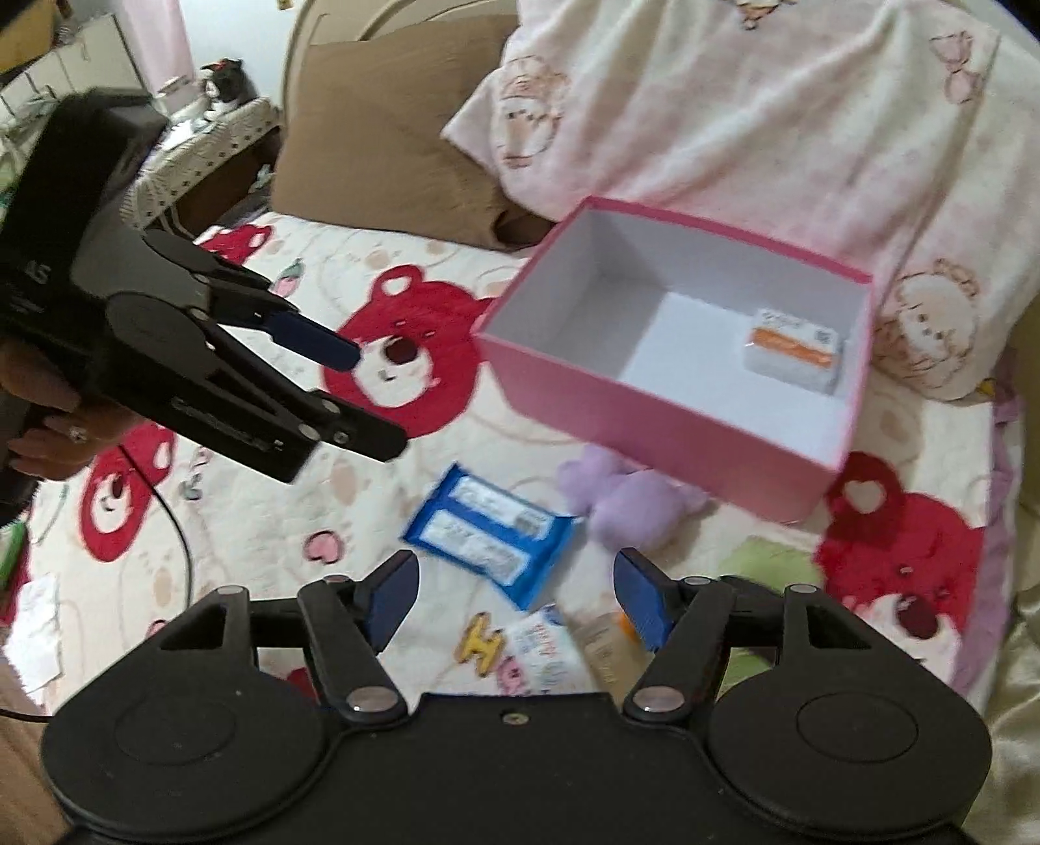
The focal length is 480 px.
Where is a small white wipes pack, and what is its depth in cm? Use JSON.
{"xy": [546, 650], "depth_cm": 32.3}
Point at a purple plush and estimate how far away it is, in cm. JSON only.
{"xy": [624, 501], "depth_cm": 35.0}
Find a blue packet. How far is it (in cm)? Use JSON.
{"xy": [488, 533], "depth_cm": 38.6}
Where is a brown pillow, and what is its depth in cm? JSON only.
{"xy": [384, 124], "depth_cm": 57.4}
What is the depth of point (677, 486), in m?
0.369
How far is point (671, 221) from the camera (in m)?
0.394
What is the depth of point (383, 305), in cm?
58.2
